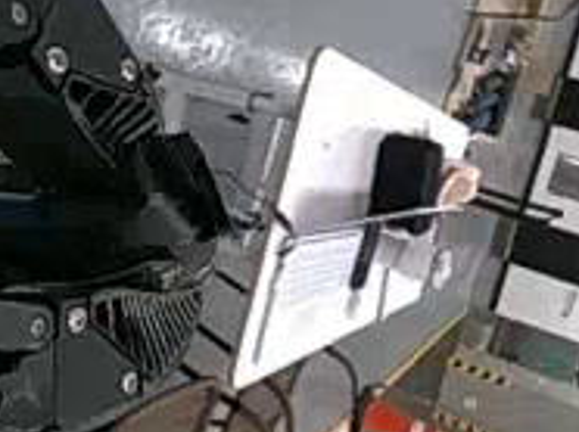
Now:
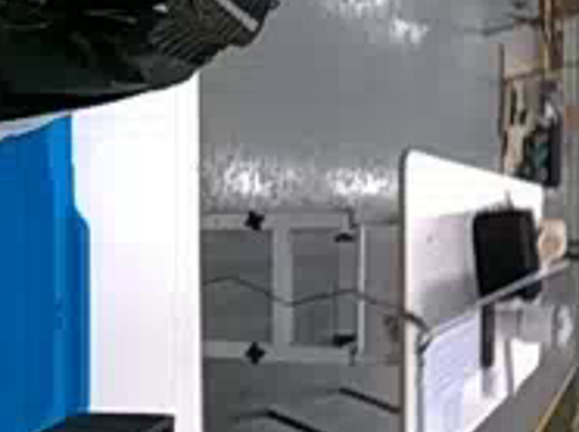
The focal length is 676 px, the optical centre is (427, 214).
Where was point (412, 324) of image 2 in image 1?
[279, 225]
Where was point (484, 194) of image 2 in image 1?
[400, 116]
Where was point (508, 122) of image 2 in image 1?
[466, 57]
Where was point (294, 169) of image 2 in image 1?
[222, 36]
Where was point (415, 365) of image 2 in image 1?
[273, 266]
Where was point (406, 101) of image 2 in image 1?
[365, 3]
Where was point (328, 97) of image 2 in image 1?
out of view
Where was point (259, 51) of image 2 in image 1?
out of view
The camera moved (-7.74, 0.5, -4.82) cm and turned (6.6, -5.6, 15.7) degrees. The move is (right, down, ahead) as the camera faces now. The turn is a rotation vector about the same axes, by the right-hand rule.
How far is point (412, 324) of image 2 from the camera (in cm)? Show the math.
In image 1: (279, 225)
Lens distortion: small
Corrected for the turn = (279, 225) rotated by (-6.6, 5.6, -15.7) degrees = (364, 332)
Disparity in x = 364 - 412 = -48 px
Pixels from centre = 364 - 427 = -63 px
Depth = (focal length * move right - pixels from centre * move ahead) / disparity = (676 * (-7.74) - (-63) * (-4.82)) / (-48) = (-5232.24 - 303.66) / (-48) = -5535.9 / (-48) = 115.3 cm
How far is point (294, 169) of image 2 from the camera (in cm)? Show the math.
In image 1: (222, 36)
Lens distortion: small
Corrected for the turn = (222, 36) rotated by (-6.6, 5.6, -15.7) degrees = (267, 170)
Disparity in x = 267 - 294 = -27 px
Pixels from centre = 267 - 427 = -160 px
Depth = (focal length * move right - pixels from centre * move ahead) / disparity = (676 * (-7.74) - (-160) * (-4.82)) / (-27) = (-5232.24 - 771.2) / (-27) = -6003.44 / (-27) = 222.3 cm
